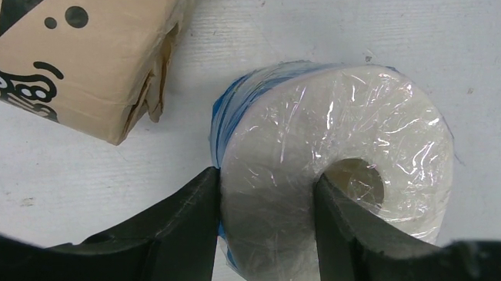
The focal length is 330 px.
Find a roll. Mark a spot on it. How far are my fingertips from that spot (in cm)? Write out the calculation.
Where the fingertips would meet: pixel (267, 177), depth ≈ 14.9 cm
Roll: pixel (311, 118), depth ≈ 13.5 cm
Ahead = object depth - fingertip depth = 13.5 - 14.9 = -1.4 cm
Right of the fingertips ≈ 1.8 cm
Down from the fingertips ≈ -2.6 cm
Straight-line distance = √(ahead² + right² + down²) = √((-1.4)² + 1.8² + (-2.6)²) = 3.5 cm
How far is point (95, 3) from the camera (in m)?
0.122
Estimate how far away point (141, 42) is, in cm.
12.8
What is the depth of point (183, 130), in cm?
23.3
